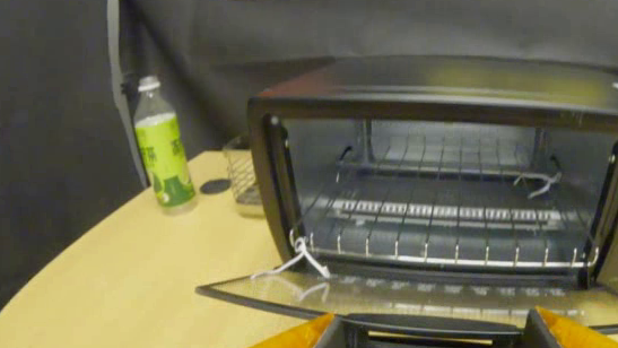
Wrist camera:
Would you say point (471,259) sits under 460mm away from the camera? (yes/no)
yes

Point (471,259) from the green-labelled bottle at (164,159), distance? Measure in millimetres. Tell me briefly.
Straight-line distance, point (471,259) to the green-labelled bottle at (164,159): 381mm.

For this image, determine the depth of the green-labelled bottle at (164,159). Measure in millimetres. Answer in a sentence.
Judging by eye, the green-labelled bottle at (164,159) is 445mm from the camera.

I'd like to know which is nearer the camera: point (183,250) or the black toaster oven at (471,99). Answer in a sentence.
Point (183,250) and the black toaster oven at (471,99) differ in depth, and the closer of them is the black toaster oven at (471,99).

